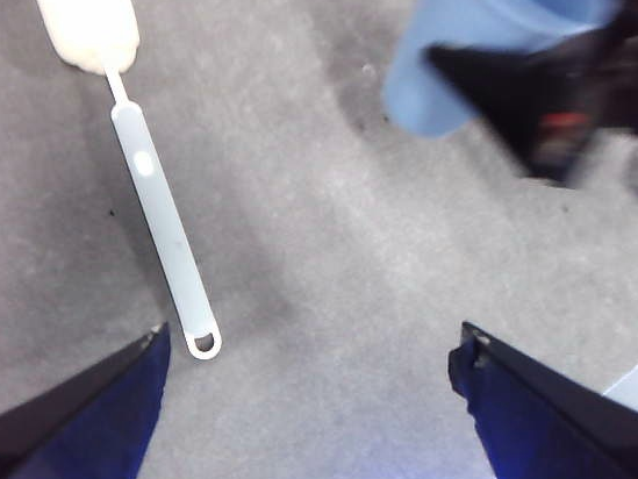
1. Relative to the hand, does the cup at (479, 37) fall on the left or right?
The answer is right.
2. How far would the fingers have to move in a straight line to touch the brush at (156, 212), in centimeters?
Distance is 22.3 centimeters.
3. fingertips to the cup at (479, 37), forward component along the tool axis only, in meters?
Around 0.166 meters forward.
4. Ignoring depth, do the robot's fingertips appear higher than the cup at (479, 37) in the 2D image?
No.
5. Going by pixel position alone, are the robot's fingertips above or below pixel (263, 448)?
The robot's fingertips appear above pixel (263, 448) in the image.
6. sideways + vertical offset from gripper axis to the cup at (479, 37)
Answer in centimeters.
The gripper should go 8.2 centimeters right and 7.2 centimeters up.
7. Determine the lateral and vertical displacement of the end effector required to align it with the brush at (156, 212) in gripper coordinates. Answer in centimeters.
Shift 9.8 centimeters left and 3.0 centimeters down.
